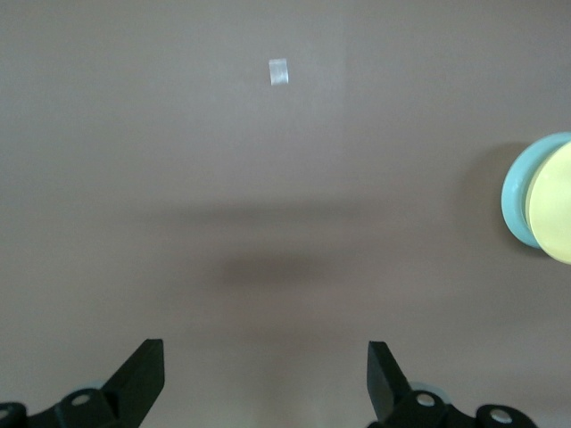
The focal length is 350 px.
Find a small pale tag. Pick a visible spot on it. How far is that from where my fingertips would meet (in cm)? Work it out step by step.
Where the fingertips would meet: pixel (266, 348), depth ≈ 16.4 cm
Small pale tag: pixel (278, 71), depth ≈ 47.0 cm
Forward = object depth - fingertip depth = 47.0 - 16.4 = 30.6 cm
Right of the fingertips ≈ -0.3 cm
Down from the fingertips ≈ -26.2 cm
Total distance = √(forward² + right² + down²) = √(30.6² + (-0.3)² + (-26.2)²) = 40.3 cm
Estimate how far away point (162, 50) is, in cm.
45.7
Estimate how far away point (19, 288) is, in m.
0.526
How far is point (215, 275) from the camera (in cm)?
53.6
